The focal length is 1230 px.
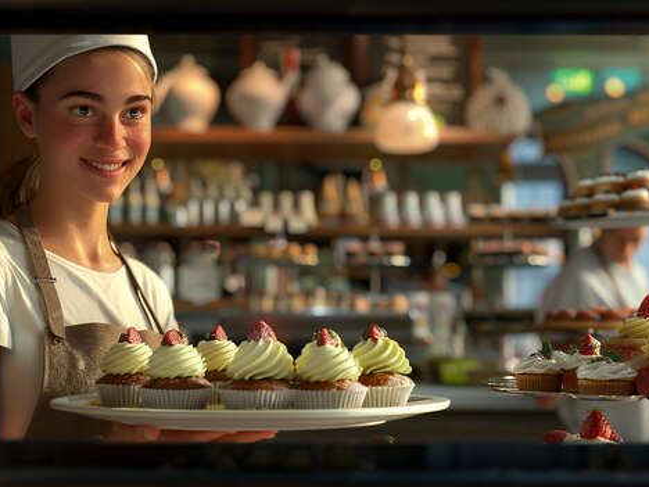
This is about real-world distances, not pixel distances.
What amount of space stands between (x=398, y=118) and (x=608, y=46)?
6.17m

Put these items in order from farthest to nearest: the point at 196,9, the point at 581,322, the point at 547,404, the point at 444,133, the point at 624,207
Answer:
the point at 444,133, the point at 547,404, the point at 581,322, the point at 624,207, the point at 196,9

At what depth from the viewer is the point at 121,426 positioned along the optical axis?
1.48 metres

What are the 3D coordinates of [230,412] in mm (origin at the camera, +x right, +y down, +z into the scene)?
(-101, 182, 1318)

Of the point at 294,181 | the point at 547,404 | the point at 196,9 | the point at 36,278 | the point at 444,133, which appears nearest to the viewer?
the point at 196,9

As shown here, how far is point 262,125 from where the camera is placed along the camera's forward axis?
7.76 metres

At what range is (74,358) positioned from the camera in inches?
74.4

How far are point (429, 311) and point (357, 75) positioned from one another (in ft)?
5.50

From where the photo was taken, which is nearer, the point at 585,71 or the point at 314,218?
the point at 314,218

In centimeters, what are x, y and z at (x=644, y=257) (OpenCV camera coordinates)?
(399, 17, 1538)

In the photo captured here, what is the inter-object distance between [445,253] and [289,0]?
862 cm

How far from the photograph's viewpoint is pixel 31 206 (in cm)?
208

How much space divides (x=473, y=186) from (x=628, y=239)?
339cm

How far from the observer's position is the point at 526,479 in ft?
2.74

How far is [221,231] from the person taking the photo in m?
8.03

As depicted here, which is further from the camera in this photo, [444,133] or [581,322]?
[444,133]

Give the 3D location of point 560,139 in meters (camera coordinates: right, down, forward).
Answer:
(1.73, -0.76, 9.01)

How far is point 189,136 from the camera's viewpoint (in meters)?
7.75

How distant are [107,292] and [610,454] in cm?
131

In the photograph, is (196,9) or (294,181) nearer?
(196,9)

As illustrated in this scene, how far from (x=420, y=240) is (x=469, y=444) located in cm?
789

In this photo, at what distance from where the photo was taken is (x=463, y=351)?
27.0ft

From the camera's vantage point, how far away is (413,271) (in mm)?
9773
